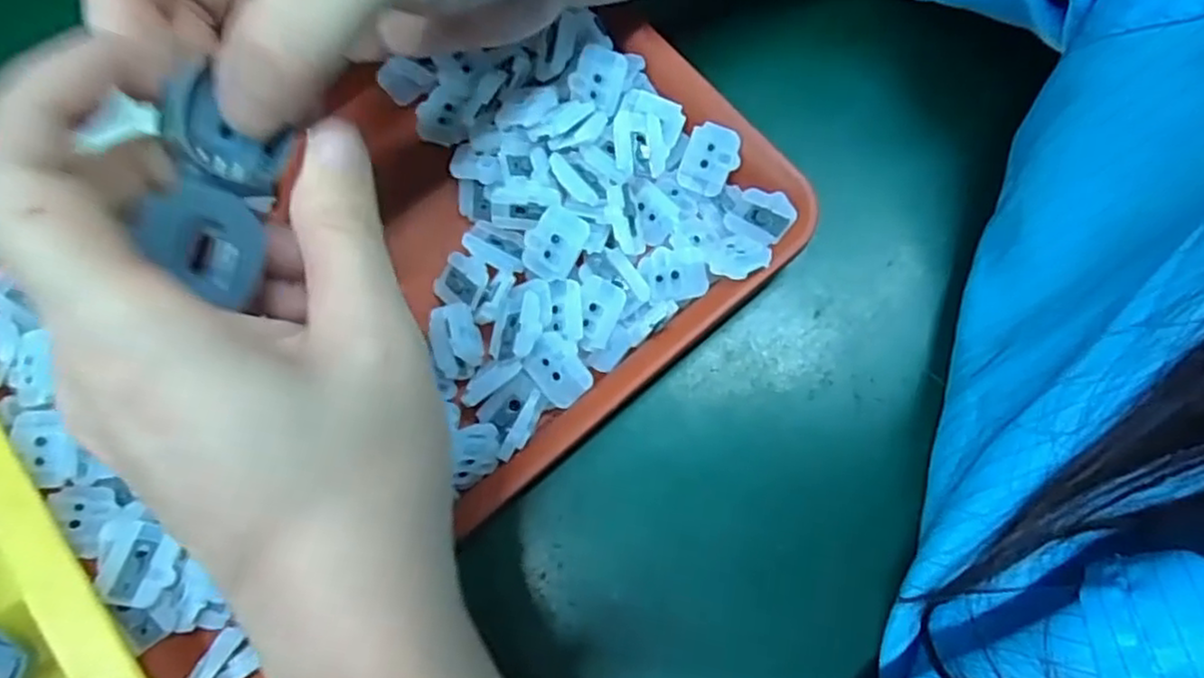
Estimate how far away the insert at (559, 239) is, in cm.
21.5
